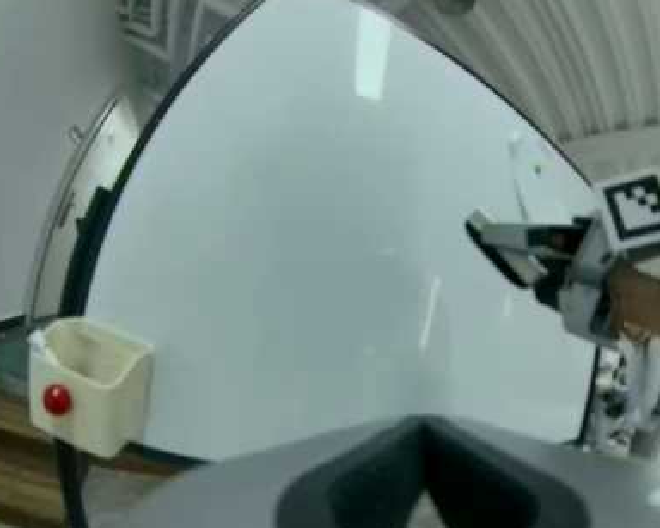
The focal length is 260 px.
<question>Estimate how far from the lens the whiteboard at (332, 227) is. Use centimetres. A rough figure will do. Just the number.</question>
<answer>38</answer>
<question>Estimate how far from the lens point (531, 384) is. Use centimetres. A rough figure will do. Just the number.</question>
<answer>42</answer>
<question>Estimate how far from the lens point (248, 157) is. Use centimetres. A rough figure will do. Just the number.</question>
<answer>38</answer>
<question>Estimate how far from the lens point (270, 389) is. Use centimetres. A rough figure will do. Just the number.</question>
<answer>34</answer>
<question>Estimate how far from the lens point (617, 236) is. Use centimetres. A rough figure will do. Just the number.</question>
<answer>12</answer>
<question>Estimate how far from the lens point (466, 98) is. Use centimetres. A rough figure will do. Just the number.</question>
<answer>48</answer>
<question>Please report the distance between the lens and point (310, 83). Use centimetres. A rough figure will do. Just the number.</question>
<answer>41</answer>
